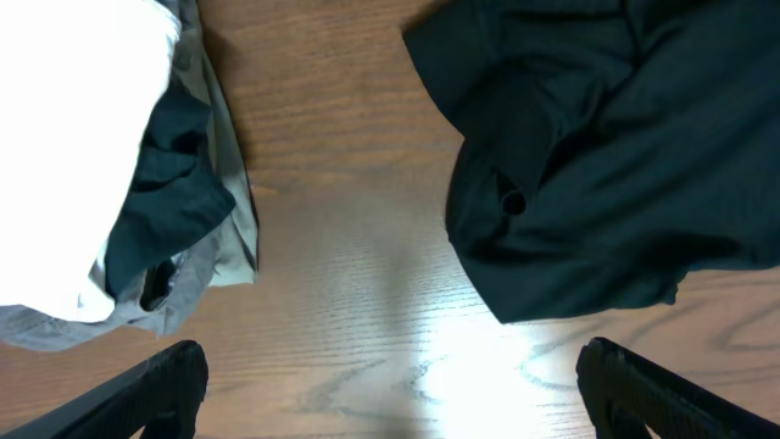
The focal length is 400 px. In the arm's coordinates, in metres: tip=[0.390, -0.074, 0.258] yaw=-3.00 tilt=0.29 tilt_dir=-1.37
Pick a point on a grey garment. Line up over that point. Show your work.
Grey garment: at (33, 331)
Where the gripper would land: (396, 206)
Error right in the image: about -0.289 m
Error up in the image: about -0.093 m
Image right, in the arm's axes = (cos(yaw), sin(yaw)) = (cos(-3.00), sin(-3.00)) = (-0.990, -0.141)
Image up, in the arm's axes = (-sin(yaw), cos(yaw)) = (0.141, -0.990)
Move = error right * image right + error up * image up = -0.289 * (-0.990, -0.141) + (-0.093) * (0.141, -0.990) = (0.273, 0.133) m
Target = tip + move = (0.390, -0.074) + (0.273, 0.133) = (0.663, 0.059) m
Length of the move = sqrt(0.273^2 + 0.133^2) = 0.304 m
Already lined up (within 0.02 m)? 0.304 >= 0.02, so no
